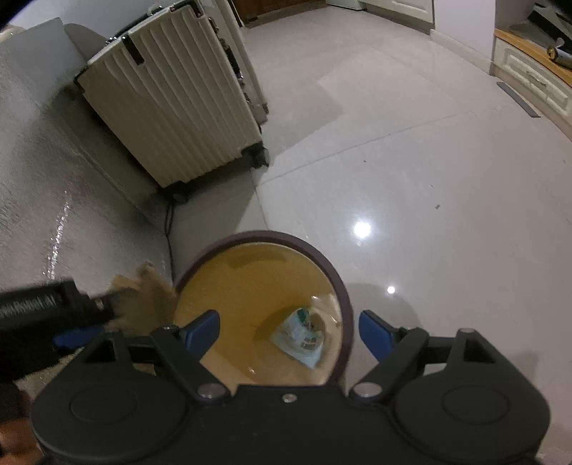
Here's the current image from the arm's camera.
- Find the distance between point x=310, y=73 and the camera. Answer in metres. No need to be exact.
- Approximately 1.01 m.
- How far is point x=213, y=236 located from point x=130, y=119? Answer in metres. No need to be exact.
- roughly 0.39 m
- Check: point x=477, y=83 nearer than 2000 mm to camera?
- yes
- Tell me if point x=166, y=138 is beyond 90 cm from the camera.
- no
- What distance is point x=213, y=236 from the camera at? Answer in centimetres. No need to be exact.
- 71 cm.
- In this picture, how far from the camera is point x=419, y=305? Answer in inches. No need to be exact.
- Maybe 19 in.
